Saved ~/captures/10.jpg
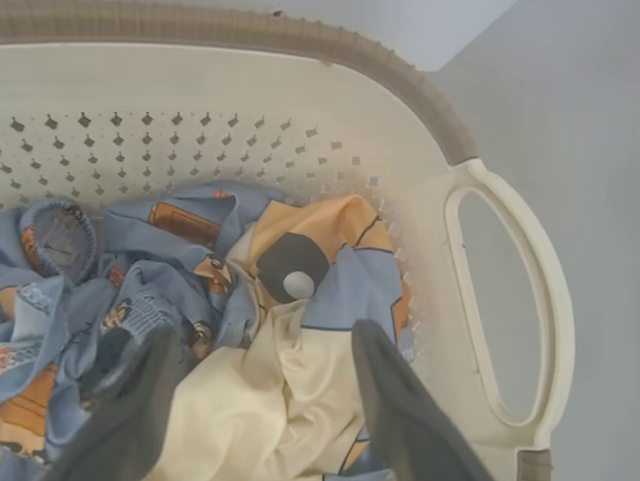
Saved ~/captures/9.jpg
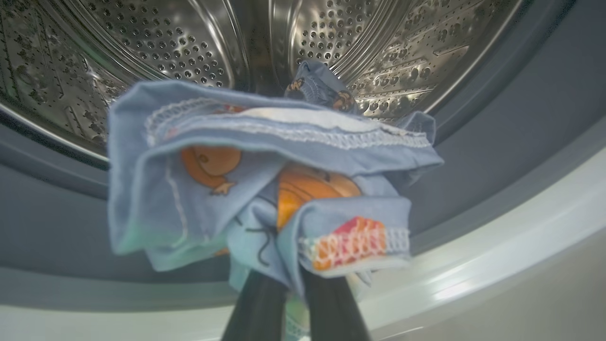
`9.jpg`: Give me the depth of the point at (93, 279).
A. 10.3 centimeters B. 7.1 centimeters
A
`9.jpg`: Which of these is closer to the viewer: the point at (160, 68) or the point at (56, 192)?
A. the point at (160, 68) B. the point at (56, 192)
B
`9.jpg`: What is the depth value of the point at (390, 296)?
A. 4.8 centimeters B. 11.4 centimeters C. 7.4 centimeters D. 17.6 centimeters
D
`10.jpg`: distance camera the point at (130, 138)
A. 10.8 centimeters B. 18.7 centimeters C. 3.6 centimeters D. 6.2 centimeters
B
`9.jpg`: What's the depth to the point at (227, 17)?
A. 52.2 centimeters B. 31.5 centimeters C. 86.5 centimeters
B
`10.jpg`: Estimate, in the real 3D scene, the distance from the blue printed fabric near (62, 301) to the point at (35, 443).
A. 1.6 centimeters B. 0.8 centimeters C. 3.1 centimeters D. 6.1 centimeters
D
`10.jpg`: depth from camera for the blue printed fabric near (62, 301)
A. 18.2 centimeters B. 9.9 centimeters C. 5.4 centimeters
A
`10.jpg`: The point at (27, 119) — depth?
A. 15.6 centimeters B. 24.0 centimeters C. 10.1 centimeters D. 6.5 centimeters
A
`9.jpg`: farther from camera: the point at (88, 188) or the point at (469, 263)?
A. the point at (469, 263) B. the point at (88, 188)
A
